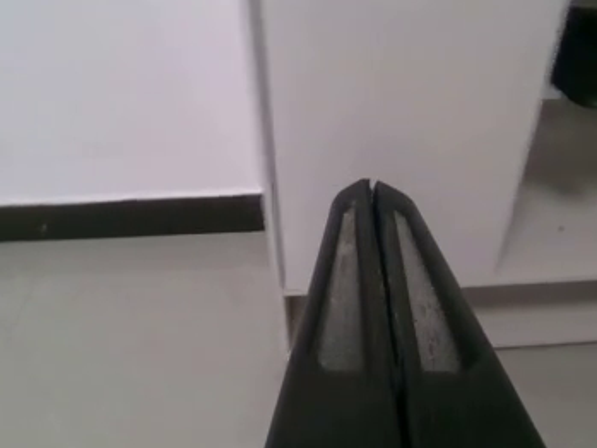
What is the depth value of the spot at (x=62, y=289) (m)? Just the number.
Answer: 0.700
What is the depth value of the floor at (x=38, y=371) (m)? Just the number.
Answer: 0.620
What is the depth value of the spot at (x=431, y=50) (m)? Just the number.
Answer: 0.389
